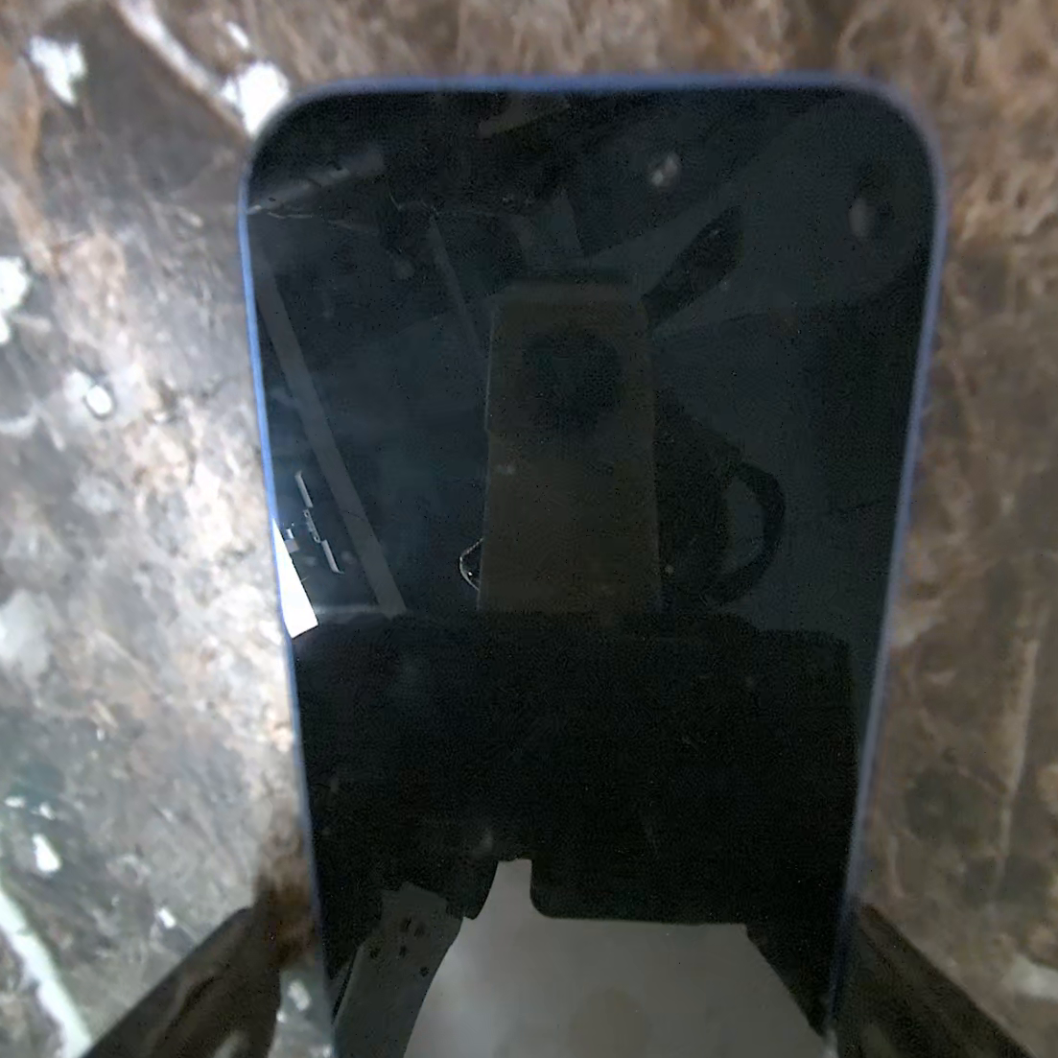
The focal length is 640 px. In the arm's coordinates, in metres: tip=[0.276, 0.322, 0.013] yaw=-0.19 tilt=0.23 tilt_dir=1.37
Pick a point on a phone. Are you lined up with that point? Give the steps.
Phone: at (579, 199)
Going straight down, the gripper lands at: (546, 937)
Offset right in the image ≈ 0.004 m
Offset up in the image ≈ 0.091 m
Image right, in the arm's axes = (cos(yaw), sin(yaw)) = (cos(-0.19), sin(-0.19)) = (0.982, -0.189)
Image up, in the arm's axes = (-sin(yaw), cos(yaw)) = (0.189, 0.982)
Move = offset right × image right + offset up × image up = 0.004 × (0.982, -0.189) + 0.091 × (0.189, 0.982) = (0.021, 0.089) m
Target = tip + move = (0.276, 0.322) + (0.021, 0.089) = (0.297, 0.411) m
Length of the move = √(0.021² + 0.089²) = 0.091 m
Lined up (within 0.02 m)? 0.091 ≥ 0.02, so no
